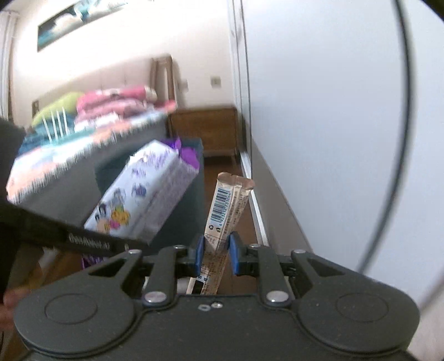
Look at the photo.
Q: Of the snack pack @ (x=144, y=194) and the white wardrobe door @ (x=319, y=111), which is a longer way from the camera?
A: The white wardrobe door.
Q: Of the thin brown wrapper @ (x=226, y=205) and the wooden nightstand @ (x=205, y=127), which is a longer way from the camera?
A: The wooden nightstand.
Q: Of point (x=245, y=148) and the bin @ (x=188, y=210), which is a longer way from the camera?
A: Point (x=245, y=148).
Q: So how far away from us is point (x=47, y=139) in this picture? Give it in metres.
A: 0.842 metres.
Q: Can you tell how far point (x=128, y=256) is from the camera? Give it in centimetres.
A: 8.2 centimetres.
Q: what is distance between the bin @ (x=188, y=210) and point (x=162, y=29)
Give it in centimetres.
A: 165.9 centimetres.
